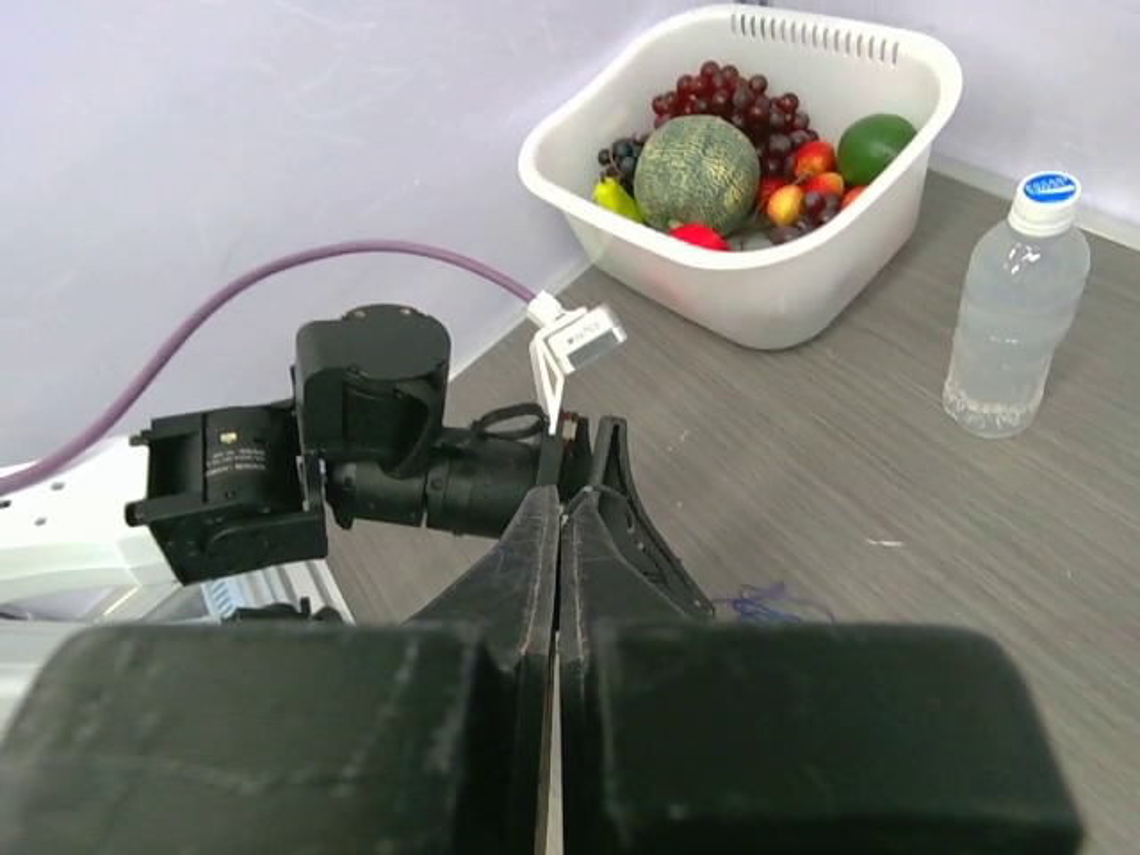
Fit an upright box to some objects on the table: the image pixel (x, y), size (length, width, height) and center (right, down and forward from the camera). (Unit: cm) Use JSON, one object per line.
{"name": "clear plastic bottle", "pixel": [1025, 280], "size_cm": [6.2, 4.5, 20.6], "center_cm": [28.4, -6.2, 44.6]}

